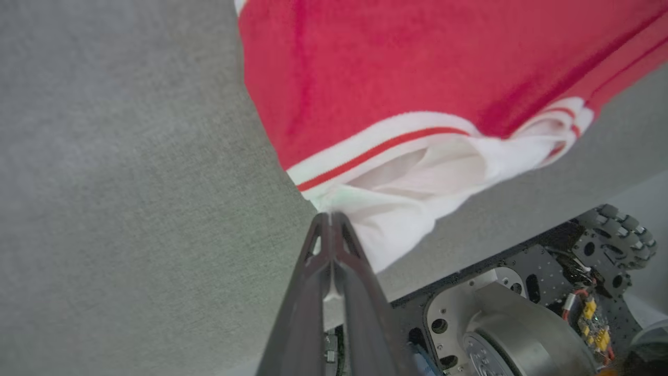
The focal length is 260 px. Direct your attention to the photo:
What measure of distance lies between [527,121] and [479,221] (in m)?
0.065

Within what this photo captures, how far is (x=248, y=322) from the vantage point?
0.543 feet

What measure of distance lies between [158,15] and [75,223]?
123mm

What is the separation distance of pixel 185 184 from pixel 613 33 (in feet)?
0.854

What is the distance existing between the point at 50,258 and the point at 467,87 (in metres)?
0.260

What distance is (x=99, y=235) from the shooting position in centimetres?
14.3

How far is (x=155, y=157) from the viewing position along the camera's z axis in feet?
0.444

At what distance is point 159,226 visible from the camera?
14.4cm

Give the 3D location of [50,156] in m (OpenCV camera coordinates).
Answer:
(-0.153, -0.013, 0.132)

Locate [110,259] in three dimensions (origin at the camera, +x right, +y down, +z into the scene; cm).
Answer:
(-13.1, 4.6, 14.7)

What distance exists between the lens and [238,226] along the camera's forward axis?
0.486 ft

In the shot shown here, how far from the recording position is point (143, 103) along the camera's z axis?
129 mm

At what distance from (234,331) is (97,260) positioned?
0.093m

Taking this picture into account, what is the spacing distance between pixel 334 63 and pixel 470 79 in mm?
75

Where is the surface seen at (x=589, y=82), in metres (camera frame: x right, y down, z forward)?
(0.150, -0.058, 0.142)

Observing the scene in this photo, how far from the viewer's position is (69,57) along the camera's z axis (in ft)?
0.403

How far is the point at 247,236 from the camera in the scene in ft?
0.493

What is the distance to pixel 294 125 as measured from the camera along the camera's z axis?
13.0cm
